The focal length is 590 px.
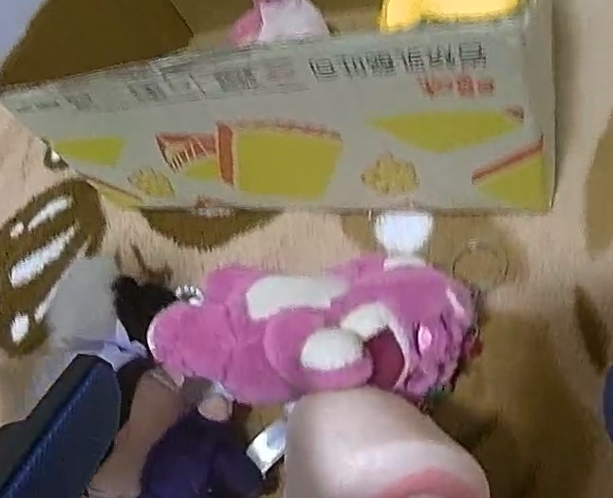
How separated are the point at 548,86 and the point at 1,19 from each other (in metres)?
1.30

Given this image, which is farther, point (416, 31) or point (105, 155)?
point (105, 155)

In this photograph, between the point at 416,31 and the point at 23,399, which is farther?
the point at 23,399

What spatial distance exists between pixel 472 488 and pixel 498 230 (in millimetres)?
121

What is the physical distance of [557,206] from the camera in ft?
0.76

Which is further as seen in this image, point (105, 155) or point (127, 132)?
point (105, 155)

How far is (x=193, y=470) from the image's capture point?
8.35 inches

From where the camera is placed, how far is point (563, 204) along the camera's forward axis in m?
0.23

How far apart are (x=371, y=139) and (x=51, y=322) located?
17.5cm

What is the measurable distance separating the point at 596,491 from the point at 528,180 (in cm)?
11.9

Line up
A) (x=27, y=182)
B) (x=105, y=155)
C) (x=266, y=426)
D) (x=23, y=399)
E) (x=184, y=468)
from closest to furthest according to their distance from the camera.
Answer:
(x=184, y=468) < (x=266, y=426) < (x=105, y=155) < (x=23, y=399) < (x=27, y=182)

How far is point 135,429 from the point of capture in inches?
8.53

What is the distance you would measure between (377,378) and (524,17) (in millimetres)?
120

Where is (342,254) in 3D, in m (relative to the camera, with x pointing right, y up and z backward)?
(0.016, -0.003, -0.262)

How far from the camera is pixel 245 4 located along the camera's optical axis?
1.132 feet

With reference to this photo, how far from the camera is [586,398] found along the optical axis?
19.0 cm

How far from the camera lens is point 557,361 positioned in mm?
201

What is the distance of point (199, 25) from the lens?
0.37 metres

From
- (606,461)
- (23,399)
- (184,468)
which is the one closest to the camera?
(606,461)

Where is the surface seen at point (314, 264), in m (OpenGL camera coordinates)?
(0.004, -0.007, -0.265)

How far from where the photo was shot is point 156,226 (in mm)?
319

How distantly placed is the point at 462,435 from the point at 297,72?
0.14 m

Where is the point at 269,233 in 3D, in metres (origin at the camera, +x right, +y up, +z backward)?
(-0.018, 0.007, -0.282)
